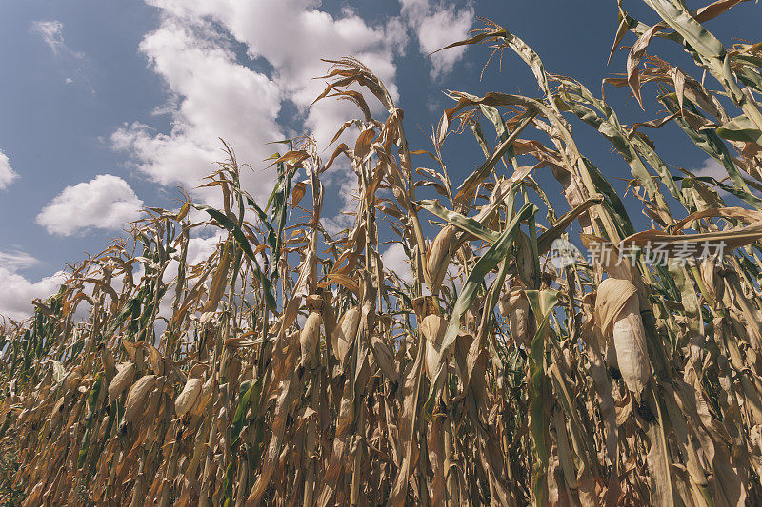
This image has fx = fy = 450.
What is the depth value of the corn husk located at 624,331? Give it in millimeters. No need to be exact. approximately 858 mm
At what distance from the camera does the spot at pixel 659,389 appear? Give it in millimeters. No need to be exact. approximately 899 mm
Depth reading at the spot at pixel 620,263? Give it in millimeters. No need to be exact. approximately 950 mm
